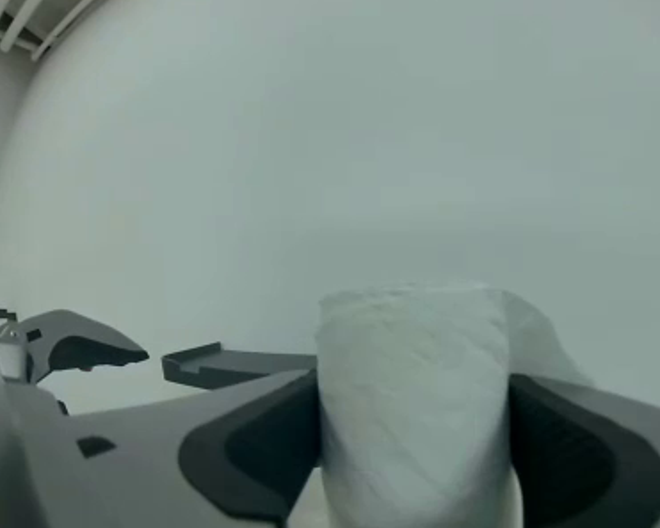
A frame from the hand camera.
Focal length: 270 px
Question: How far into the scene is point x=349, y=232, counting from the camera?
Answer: 27.9 cm

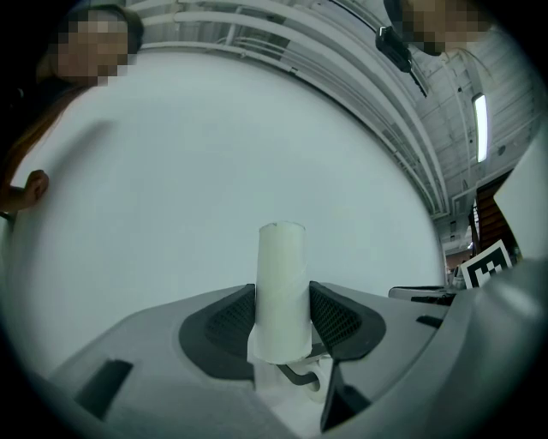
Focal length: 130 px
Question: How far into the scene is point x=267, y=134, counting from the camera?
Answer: 35.7 cm

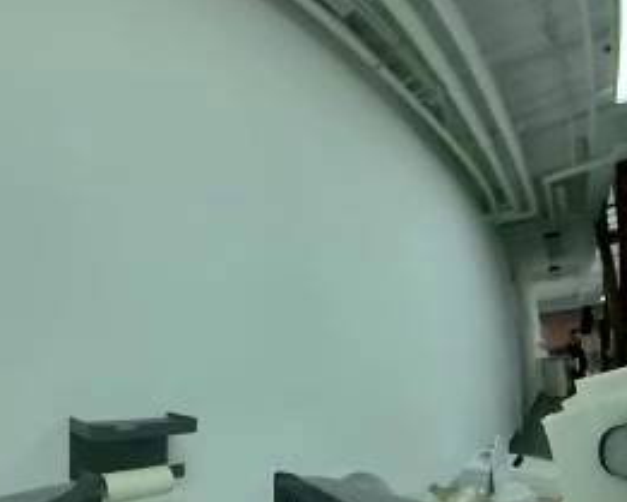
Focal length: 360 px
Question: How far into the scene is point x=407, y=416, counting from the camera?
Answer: 124.9 cm

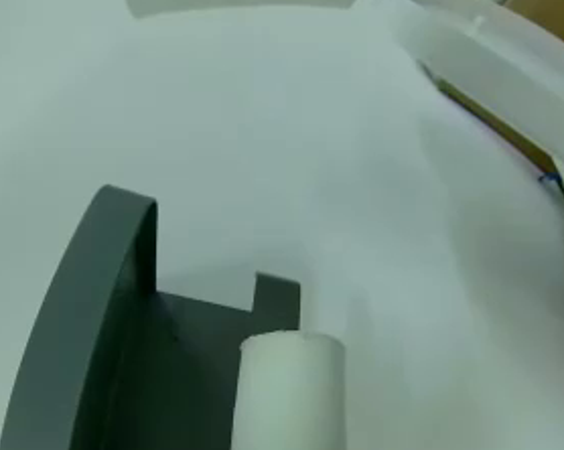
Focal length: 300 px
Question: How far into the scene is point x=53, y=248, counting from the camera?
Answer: 17.0 cm

